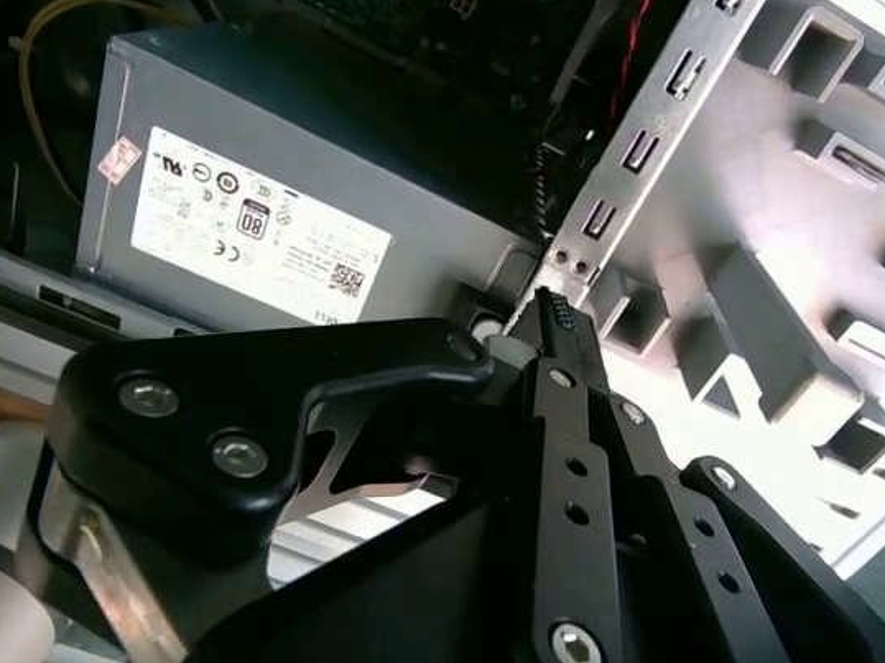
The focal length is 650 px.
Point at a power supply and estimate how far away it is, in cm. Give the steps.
Position in the image: (231, 165)
Edges: (92, 158), (525, 223)
Apparent span = √((525 - 92)² + (223 - 158)²) = 438 px
Actual span ≈ 13.6 cm
Depth = focal length · actual span / apparent span = 650 · 13.6 / 438 = 20.2 cm
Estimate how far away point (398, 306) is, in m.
0.22
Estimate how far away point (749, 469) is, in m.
0.45
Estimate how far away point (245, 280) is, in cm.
21.9
